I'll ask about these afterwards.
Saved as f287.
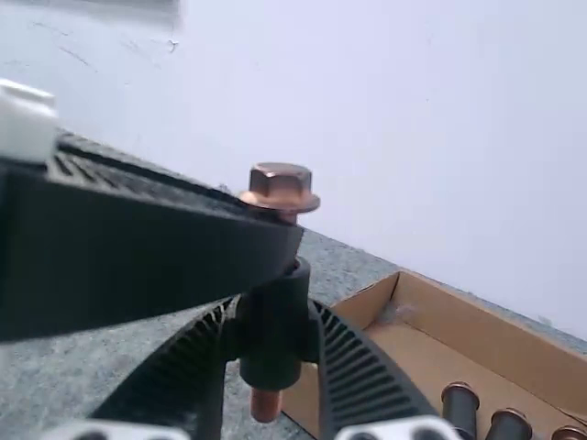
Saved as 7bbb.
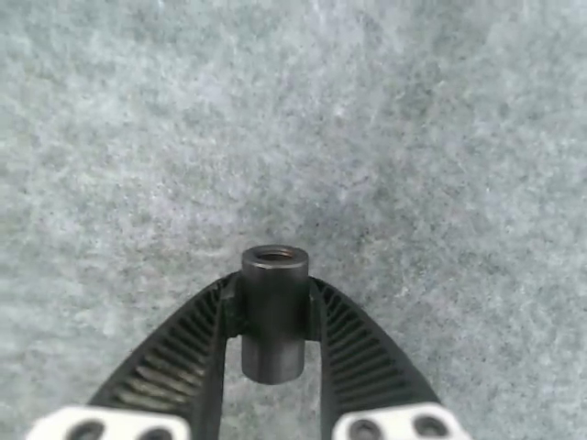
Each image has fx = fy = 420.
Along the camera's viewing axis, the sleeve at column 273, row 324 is 11.5 centimeters out.
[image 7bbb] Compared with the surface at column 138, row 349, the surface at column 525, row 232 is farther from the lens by 5.6 centimeters.
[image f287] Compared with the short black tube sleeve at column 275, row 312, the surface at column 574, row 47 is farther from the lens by 29.7 centimeters.
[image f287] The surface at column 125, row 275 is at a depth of 7.0 centimeters.
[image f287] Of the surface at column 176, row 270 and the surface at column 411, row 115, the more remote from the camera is the surface at column 411, row 115.
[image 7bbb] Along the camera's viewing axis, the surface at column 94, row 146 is 13.1 centimeters out.
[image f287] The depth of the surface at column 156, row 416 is 7.8 centimeters.
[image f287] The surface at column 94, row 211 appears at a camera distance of 6.5 centimeters.
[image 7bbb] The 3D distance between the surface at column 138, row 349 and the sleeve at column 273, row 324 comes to 3.7 centimeters.
